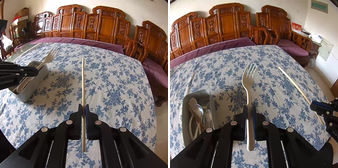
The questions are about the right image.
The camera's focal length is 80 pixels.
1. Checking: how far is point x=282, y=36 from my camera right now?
1232 mm
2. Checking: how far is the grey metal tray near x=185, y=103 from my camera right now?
207 mm
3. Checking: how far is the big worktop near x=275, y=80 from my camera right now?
370 mm
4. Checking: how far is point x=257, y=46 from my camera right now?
618 mm
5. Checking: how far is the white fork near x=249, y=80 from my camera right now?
161 mm
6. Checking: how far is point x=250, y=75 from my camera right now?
166 mm
